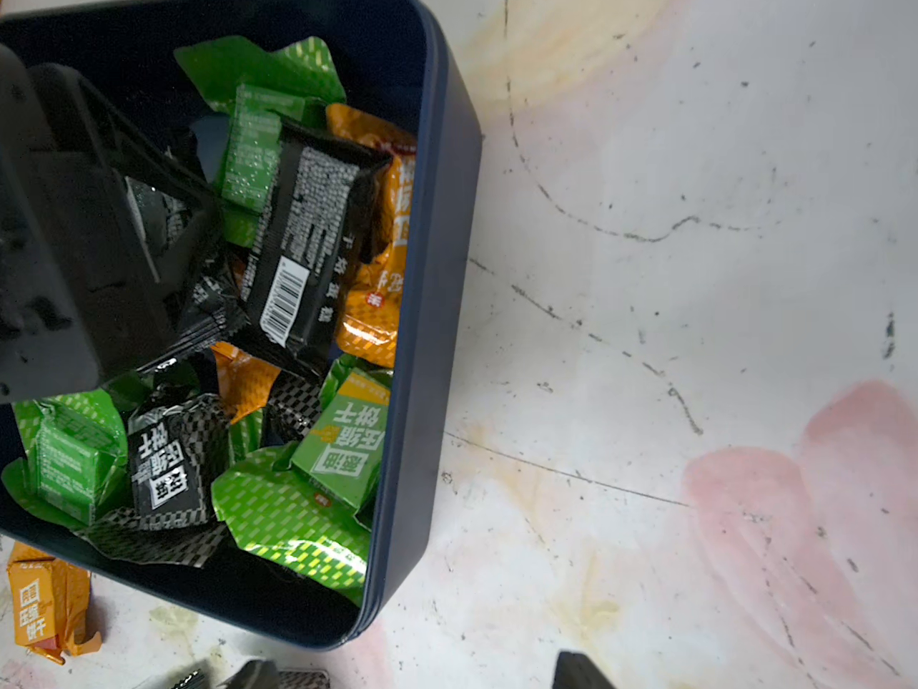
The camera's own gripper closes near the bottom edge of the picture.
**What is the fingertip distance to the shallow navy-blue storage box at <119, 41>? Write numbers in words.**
twenty-three centimetres

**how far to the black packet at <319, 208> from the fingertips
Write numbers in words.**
thirteen centimetres

